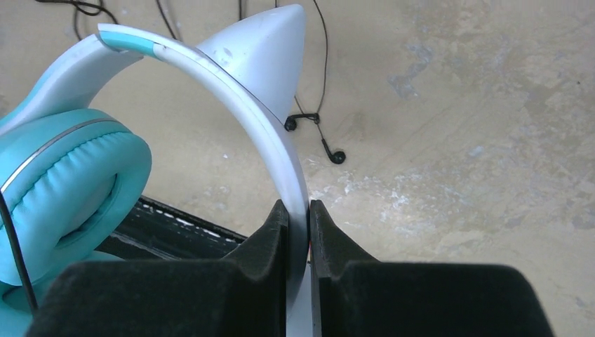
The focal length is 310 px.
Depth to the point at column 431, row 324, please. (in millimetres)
31 millimeters

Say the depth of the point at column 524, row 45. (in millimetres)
308 millimeters

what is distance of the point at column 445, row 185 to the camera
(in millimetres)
356 millimeters

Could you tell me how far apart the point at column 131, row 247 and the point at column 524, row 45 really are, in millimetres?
549 millimeters

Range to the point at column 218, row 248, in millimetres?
421 millimeters

